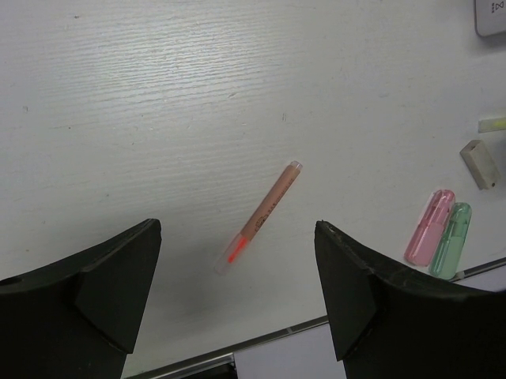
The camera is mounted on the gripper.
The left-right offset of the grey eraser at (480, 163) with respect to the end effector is twenty-five centimetres to the right.
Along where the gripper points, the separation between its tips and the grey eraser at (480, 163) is fifteen centimetres.
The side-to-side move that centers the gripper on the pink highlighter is nineteen centimetres to the right.
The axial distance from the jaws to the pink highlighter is eight centimetres.
